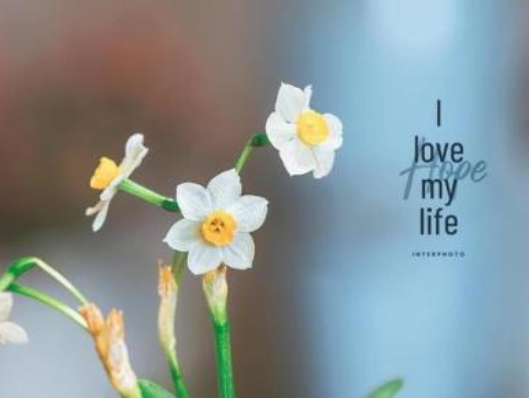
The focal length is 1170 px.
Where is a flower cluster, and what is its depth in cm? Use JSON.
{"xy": [224, 196], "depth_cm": 38.5}
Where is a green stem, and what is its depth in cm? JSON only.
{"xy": [11, 288], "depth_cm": 38.8}
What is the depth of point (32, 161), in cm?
47.2
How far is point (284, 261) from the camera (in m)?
0.468
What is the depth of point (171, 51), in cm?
46.9
